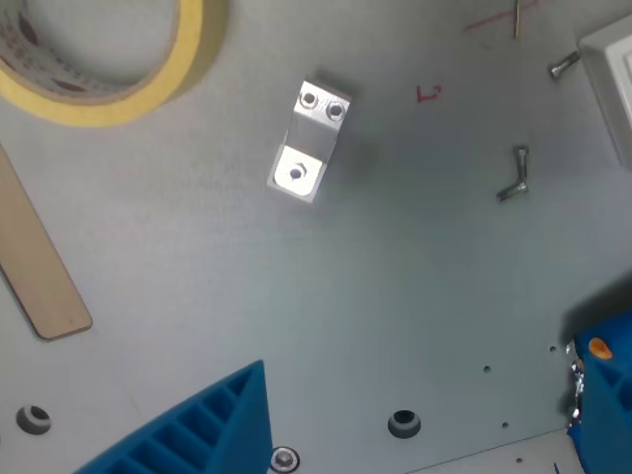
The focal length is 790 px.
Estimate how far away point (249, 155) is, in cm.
36.8
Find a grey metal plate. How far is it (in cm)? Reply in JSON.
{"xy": [388, 300], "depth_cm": 40.1}
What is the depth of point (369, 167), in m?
0.371
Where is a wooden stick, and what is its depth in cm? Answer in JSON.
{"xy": [29, 254], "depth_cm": 38.5}
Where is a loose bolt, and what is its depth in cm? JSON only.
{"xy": [521, 164], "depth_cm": 37.3}
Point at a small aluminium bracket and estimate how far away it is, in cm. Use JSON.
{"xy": [310, 139], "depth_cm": 35.0}
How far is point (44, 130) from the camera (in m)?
0.360
